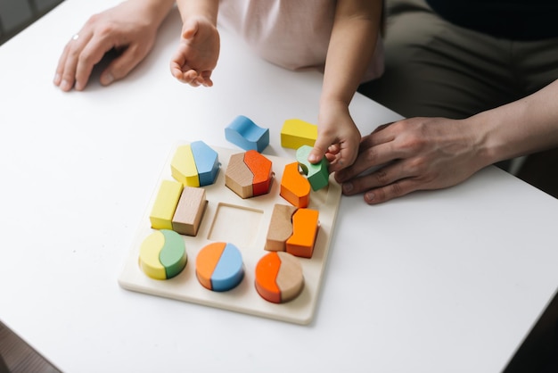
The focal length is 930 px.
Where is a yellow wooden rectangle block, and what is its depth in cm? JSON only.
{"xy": [165, 204], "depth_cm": 93.2}
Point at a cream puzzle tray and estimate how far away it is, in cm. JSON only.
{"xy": [249, 243], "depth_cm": 92.9}
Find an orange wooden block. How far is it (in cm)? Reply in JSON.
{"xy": [279, 277], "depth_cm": 88.1}
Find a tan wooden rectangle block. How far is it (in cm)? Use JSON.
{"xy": [189, 211], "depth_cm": 92.6}
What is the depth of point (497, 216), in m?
0.956
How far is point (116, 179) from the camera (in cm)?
98.4
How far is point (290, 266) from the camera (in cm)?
89.3
